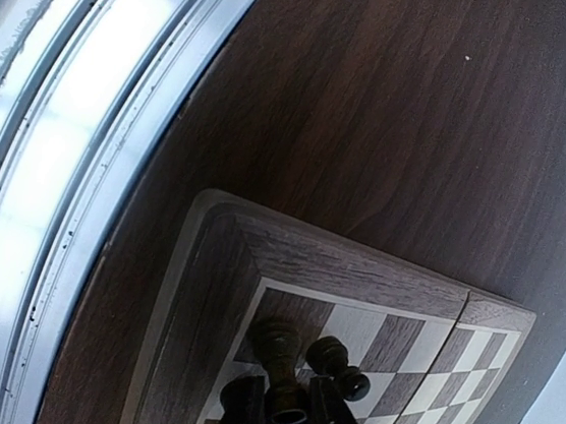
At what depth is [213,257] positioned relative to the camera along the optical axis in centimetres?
10.0

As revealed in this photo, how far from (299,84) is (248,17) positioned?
0.103 ft

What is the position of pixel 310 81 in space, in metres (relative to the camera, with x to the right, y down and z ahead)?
(0.011, -0.049, 0.124)

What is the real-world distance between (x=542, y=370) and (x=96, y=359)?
22.56 inches

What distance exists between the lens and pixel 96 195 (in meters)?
0.102

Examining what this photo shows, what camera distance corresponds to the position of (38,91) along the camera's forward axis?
0.085m

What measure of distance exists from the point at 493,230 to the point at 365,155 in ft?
0.412

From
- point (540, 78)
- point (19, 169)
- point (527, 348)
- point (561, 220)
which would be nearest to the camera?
point (19, 169)

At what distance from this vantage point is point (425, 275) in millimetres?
143

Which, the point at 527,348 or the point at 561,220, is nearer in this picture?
the point at 561,220

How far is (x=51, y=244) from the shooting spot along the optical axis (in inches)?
3.90

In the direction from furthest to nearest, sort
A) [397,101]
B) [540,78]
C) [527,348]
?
1. [527,348]
2. [540,78]
3. [397,101]

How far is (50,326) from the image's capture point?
105 millimetres

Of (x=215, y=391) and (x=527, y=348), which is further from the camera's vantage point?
(x=527, y=348)

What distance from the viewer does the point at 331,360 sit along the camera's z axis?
11.8 cm

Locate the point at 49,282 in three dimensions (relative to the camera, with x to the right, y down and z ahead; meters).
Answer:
(-0.083, 0.025, 0.101)

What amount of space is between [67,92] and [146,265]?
66 millimetres

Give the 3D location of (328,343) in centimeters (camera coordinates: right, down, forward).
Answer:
(1.7, 4.9, 12.3)

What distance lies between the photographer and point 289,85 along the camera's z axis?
121 mm

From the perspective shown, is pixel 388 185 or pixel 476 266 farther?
pixel 476 266

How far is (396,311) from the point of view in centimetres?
13.9

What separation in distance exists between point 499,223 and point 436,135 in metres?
0.096

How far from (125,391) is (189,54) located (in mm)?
136
